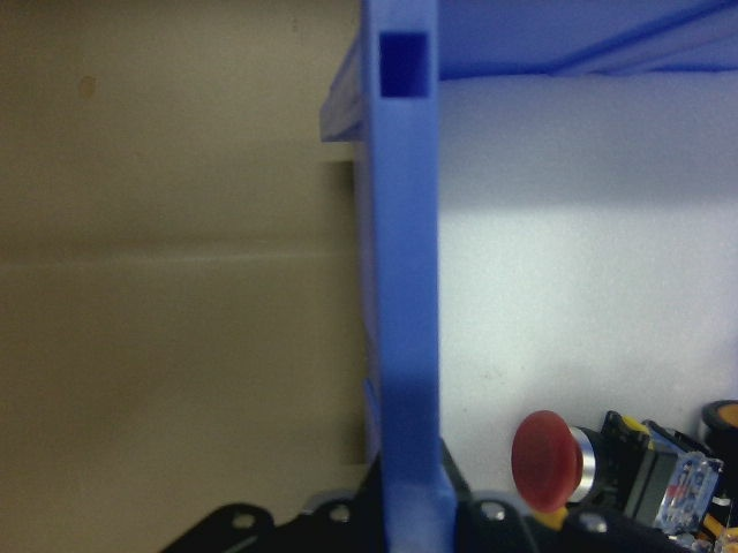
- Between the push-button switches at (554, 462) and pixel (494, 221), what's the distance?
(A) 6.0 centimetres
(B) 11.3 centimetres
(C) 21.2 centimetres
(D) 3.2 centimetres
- (B)
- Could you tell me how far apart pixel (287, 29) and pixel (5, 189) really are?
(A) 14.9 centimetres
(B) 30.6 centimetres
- (A)
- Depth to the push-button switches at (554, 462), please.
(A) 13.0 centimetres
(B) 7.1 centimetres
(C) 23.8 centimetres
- (C)
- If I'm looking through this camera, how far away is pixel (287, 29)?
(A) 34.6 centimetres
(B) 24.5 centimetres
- (B)
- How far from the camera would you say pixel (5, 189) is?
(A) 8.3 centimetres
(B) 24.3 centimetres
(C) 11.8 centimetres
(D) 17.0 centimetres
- (B)
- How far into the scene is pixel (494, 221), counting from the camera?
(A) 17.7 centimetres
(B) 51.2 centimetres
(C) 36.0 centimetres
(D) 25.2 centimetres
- (D)
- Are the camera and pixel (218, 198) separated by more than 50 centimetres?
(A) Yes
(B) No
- (B)
